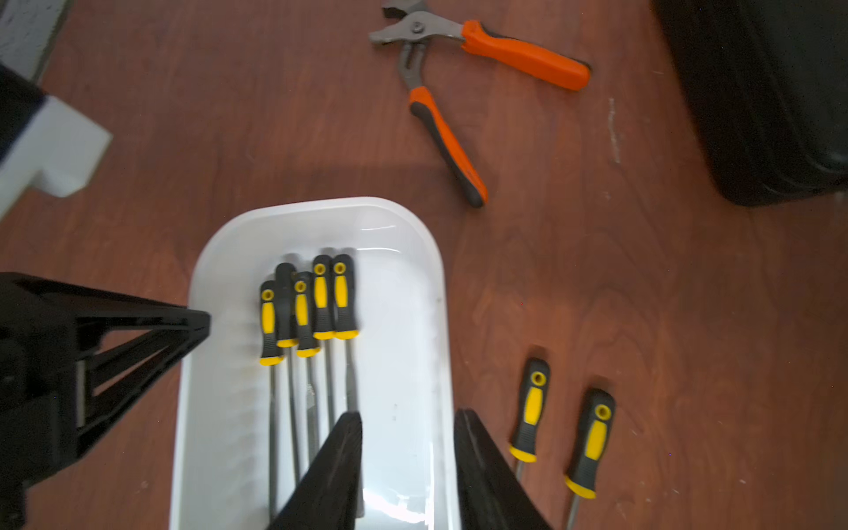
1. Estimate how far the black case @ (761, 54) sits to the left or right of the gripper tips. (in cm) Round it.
20cm right.
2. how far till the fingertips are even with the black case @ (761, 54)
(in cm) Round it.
About 14cm.
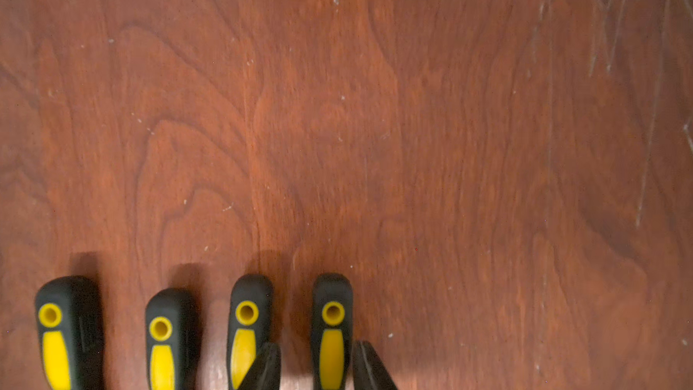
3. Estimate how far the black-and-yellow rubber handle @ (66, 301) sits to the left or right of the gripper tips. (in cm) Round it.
10cm left.
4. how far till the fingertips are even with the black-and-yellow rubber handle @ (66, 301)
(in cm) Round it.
About 1cm.
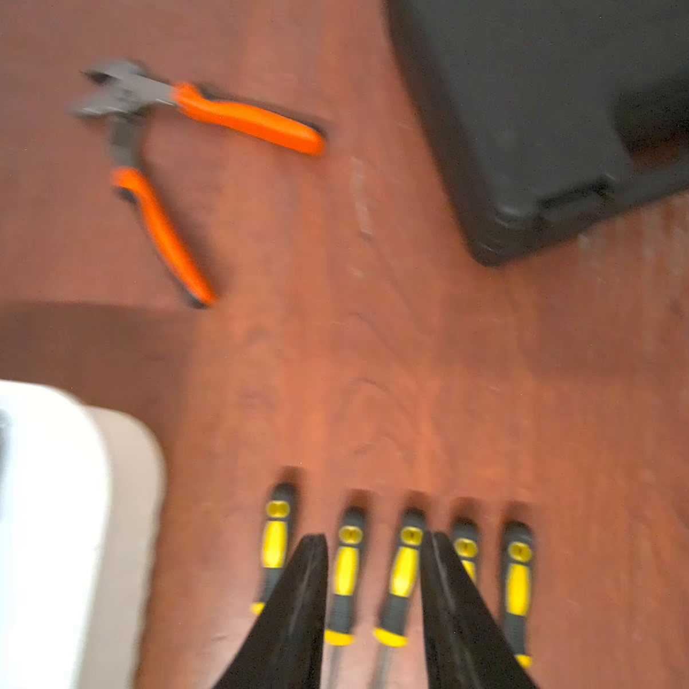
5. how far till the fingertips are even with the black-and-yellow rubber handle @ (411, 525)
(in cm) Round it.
About 8cm.
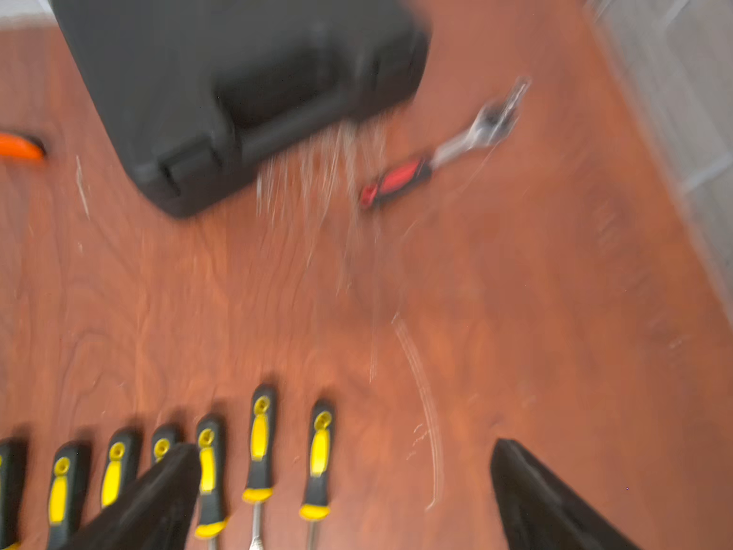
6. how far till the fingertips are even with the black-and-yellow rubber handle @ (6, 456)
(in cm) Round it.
About 7cm.
